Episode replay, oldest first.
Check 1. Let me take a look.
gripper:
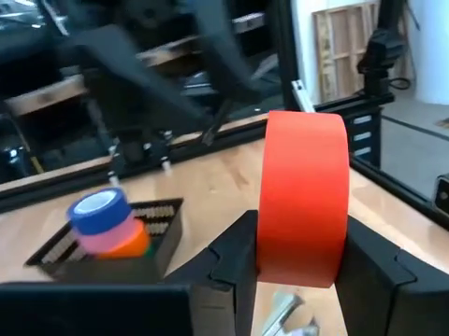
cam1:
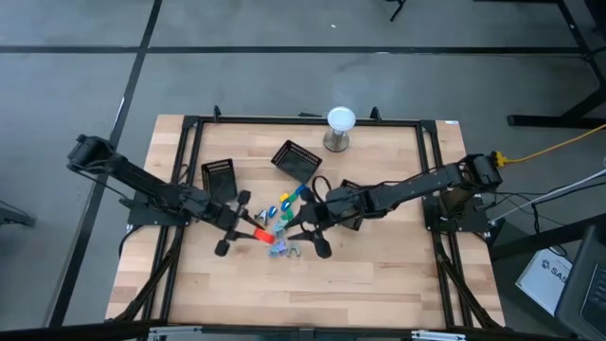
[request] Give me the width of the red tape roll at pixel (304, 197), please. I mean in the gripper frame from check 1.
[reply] approximately 1.0 inches
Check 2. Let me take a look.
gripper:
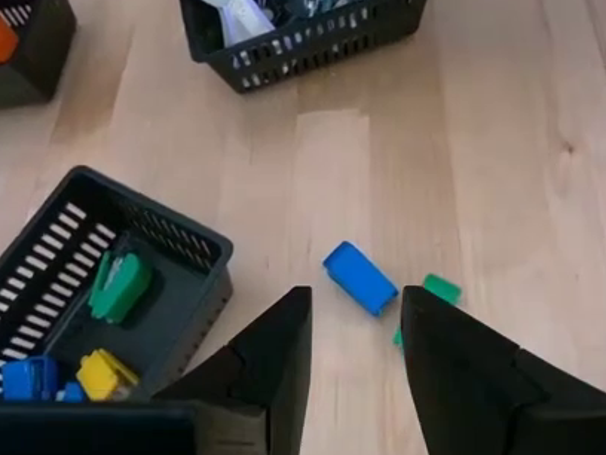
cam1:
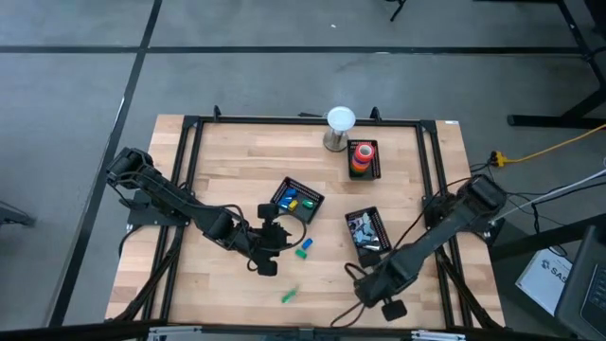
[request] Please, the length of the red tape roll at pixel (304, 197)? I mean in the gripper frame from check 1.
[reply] approximately 2.4 inches
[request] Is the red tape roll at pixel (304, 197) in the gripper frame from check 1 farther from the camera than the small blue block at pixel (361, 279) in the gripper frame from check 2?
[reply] no
